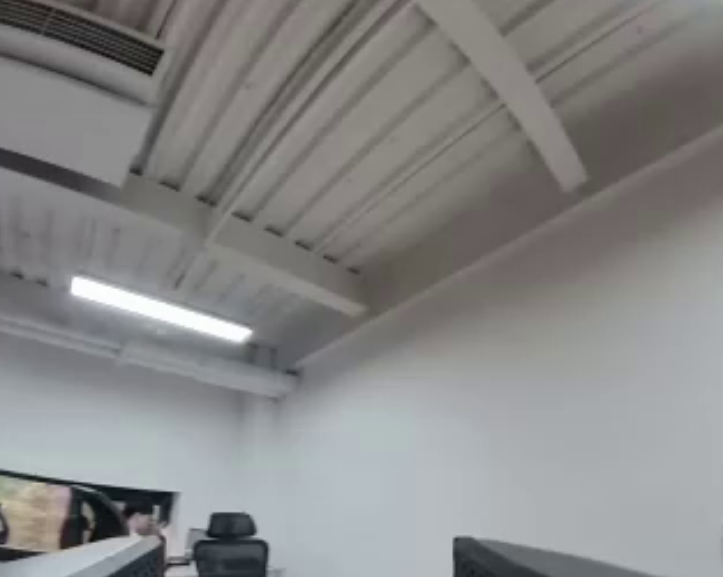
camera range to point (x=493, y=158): 7 feet
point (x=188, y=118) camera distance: 5 feet
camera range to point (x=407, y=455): 7 feet
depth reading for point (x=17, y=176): 4 feet
